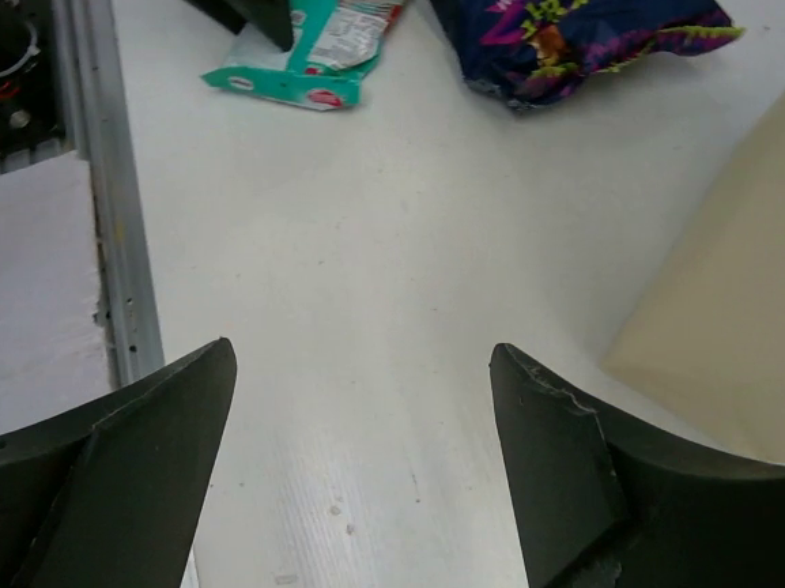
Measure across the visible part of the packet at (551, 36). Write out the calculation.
Real span ≈ 20.9 cm
Endpoints: (448, 36), (739, 36)
Span in the image = 739 - 448 = 291 px
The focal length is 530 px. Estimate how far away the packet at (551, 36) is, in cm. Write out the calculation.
Distance from the camera = focal length · real span / span in the image = 530 · 20.9 / 291 = 38.1 cm
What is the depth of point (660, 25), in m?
0.364
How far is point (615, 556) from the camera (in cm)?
7.1
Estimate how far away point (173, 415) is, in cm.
10.6
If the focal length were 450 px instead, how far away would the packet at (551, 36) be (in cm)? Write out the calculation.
Distance from the camera = focal length · real span / span in the image = 450 · 20.9 / 291 = 32.3 cm
